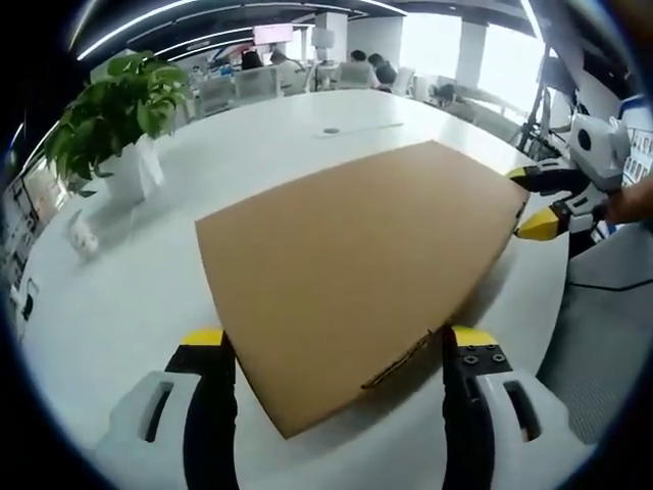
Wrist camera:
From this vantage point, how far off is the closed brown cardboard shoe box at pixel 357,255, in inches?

4.7

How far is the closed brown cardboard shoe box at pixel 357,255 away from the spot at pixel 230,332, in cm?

7.9

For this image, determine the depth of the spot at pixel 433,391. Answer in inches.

5.5

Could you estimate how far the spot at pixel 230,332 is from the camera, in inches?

3.5

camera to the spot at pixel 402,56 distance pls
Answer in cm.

368.2

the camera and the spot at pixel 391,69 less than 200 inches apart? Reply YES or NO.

YES

